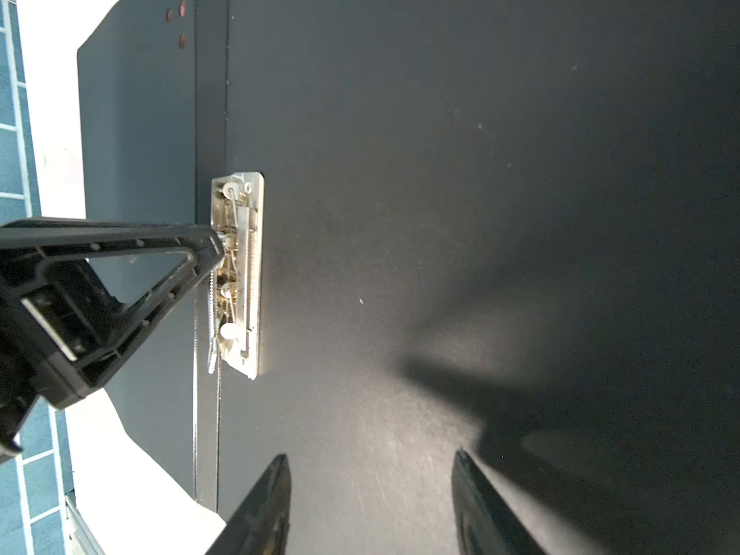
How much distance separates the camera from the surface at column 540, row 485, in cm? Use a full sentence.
From the lens, the surface at column 540, row 485 is about 9 cm away.
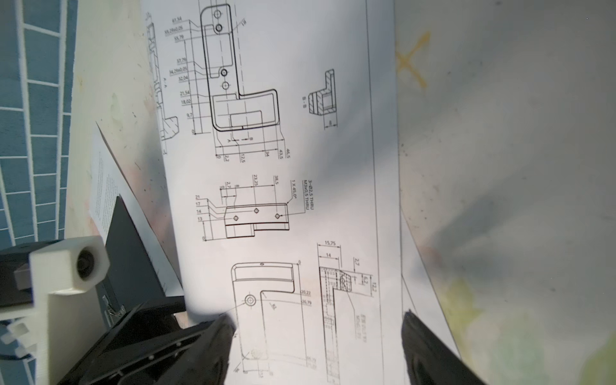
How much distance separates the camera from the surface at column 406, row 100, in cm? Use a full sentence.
From the lens, the surface at column 406, row 100 is about 10 cm away.
